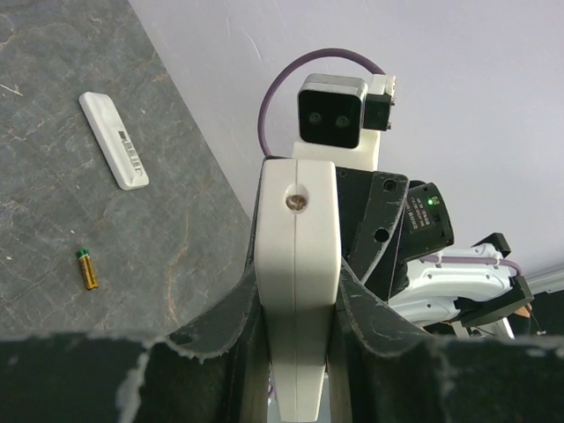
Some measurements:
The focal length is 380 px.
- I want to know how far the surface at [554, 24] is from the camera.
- The camera's distance to the surface at [554, 24] comes out to 60.6 cm.
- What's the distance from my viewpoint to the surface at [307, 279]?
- In camera coordinates, the surface at [307, 279] has a depth of 9.3 cm.
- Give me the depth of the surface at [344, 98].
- Seen from the camera, the surface at [344, 98] lies at a depth of 23.6 cm.
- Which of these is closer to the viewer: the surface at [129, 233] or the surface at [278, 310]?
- Looking at the surface at [129, 233] and the surface at [278, 310], what sits nearer the lens is the surface at [278, 310].
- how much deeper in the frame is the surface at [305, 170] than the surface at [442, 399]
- Relative to the surface at [442, 399], the surface at [305, 170] is further back by 6.6 cm.
